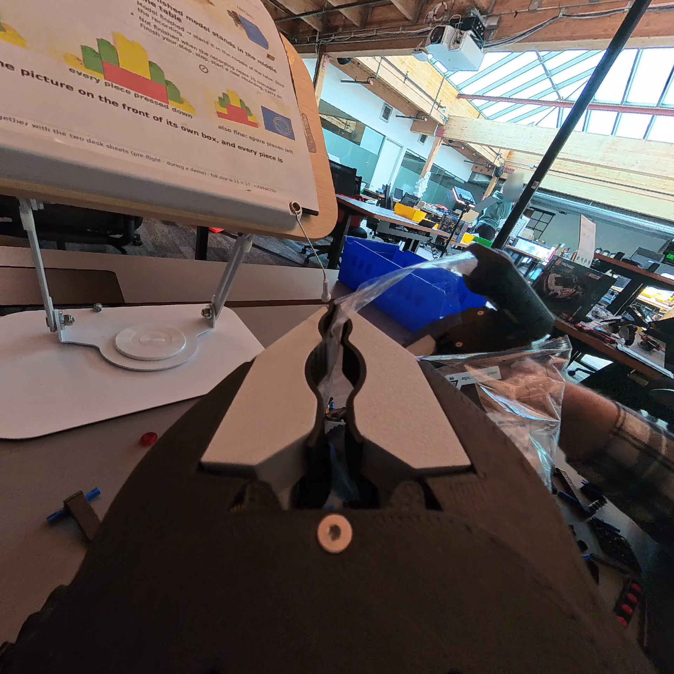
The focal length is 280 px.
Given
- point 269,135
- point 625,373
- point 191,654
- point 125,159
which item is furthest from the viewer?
point 625,373

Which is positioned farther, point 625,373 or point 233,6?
point 625,373

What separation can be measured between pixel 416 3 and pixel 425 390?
654.9 cm

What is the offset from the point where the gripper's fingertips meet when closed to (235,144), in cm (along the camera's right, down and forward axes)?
(-8.3, -14.2, 8.0)

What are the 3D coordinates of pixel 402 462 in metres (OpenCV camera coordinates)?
(0.015, 0.028, 0.064)

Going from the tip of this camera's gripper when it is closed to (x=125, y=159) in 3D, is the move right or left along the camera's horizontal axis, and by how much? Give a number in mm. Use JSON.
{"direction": "left", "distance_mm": 130}

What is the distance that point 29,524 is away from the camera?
0.518 ft

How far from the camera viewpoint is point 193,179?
0.646ft

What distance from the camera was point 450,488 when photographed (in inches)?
2.34

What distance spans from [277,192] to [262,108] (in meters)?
0.082

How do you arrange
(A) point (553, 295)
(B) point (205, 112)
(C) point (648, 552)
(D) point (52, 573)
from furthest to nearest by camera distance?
(A) point (553, 295) > (C) point (648, 552) > (B) point (205, 112) > (D) point (52, 573)

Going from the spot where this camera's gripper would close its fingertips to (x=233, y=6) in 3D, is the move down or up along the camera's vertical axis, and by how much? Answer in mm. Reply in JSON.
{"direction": "up", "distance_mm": 293}

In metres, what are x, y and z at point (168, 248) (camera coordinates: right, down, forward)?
(-1.386, -0.731, 2.323)

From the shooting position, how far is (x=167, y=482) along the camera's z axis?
61 mm

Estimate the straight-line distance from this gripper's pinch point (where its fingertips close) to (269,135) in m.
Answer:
0.206

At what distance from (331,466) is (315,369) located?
153 mm

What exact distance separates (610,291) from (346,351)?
4.501 meters

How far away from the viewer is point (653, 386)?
3.897ft

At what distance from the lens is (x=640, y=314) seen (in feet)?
5.054

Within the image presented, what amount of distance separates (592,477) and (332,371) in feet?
1.030

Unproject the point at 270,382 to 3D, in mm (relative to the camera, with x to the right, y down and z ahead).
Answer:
(-20, 14, 87)

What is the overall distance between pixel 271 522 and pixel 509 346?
10.13 inches

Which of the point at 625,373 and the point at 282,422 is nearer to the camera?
the point at 282,422

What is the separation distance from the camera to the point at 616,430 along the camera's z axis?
10.09 inches

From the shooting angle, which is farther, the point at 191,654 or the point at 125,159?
the point at 125,159

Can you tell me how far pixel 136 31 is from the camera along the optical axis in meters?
0.198

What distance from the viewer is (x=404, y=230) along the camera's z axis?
9.090 ft
